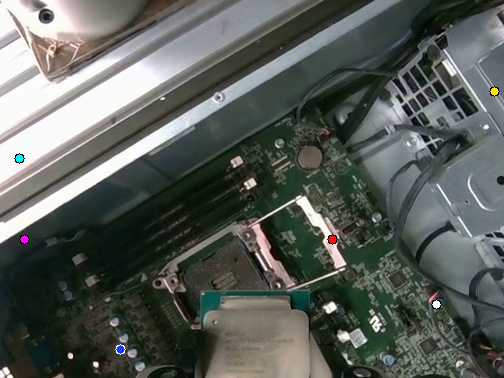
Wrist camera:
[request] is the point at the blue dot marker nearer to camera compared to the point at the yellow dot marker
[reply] no
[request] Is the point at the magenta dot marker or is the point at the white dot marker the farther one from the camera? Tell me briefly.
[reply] the point at the white dot marker
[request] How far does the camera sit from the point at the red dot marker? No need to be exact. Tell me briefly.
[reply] Somewhere near 32 centimetres.
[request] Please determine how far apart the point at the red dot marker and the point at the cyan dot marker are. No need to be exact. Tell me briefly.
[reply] Roughly 29 centimetres.
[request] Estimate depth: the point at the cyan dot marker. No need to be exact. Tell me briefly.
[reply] That's 34 centimetres.
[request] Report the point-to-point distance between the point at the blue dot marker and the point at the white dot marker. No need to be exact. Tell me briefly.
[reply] 26 centimetres
